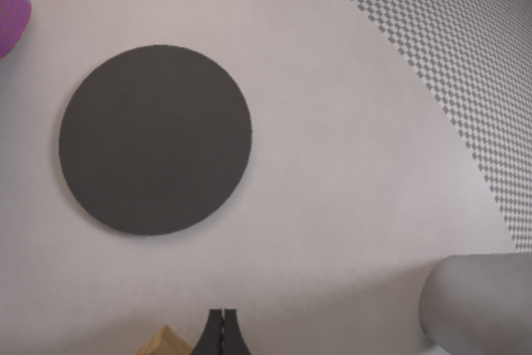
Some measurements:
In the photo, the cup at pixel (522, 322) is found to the right of the gripper.
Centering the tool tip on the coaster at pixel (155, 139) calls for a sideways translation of 0.036 m left.
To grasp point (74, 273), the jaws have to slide left.
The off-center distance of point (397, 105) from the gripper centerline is 0.106 m right.
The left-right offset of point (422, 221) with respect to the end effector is 0.123 m right.
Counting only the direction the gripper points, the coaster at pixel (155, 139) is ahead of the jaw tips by 0.057 m.
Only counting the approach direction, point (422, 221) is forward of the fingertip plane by 0.051 m.
